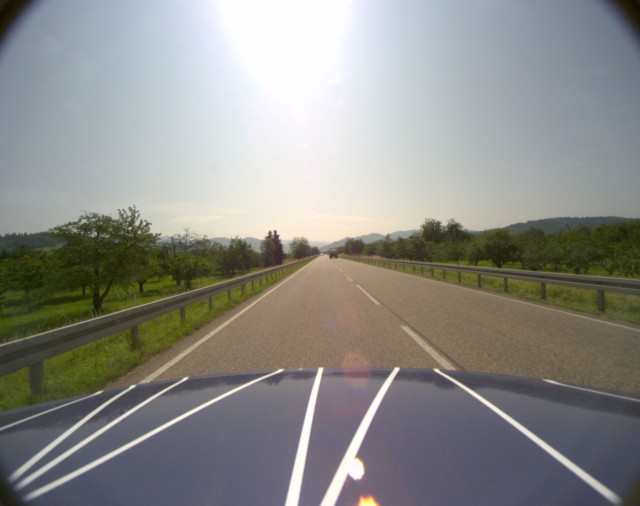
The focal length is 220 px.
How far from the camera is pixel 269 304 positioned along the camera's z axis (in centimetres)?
779

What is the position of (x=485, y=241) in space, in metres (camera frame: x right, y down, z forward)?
(22.17, -1.90, 30.27)

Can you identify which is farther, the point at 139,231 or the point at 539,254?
the point at 539,254

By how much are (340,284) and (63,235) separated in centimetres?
2566

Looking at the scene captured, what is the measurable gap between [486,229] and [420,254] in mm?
15190

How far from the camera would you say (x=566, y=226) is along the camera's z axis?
125 ft

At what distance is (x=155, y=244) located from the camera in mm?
22732

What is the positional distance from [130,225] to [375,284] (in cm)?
2365

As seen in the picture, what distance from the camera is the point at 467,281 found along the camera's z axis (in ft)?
40.0

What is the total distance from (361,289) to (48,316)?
1235 inches

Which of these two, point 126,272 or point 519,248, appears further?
point 519,248

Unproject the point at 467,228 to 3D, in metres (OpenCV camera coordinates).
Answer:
(46.26, -8.38, 71.04)

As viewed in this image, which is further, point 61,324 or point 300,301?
point 61,324

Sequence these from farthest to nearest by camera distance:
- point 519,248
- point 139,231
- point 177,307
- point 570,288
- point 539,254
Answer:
point 519,248, point 539,254, point 139,231, point 570,288, point 177,307

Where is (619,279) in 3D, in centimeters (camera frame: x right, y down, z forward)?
(2865, 229, 2157)

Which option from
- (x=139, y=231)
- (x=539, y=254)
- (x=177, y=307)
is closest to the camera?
(x=177, y=307)

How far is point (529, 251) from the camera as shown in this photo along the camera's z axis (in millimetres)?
26040

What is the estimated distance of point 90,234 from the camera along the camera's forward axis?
21616mm

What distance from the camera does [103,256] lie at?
67.7 feet

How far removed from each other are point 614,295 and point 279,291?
32.6ft

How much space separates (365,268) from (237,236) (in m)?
45.8

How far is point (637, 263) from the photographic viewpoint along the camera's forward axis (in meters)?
17.9

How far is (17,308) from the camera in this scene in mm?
26333
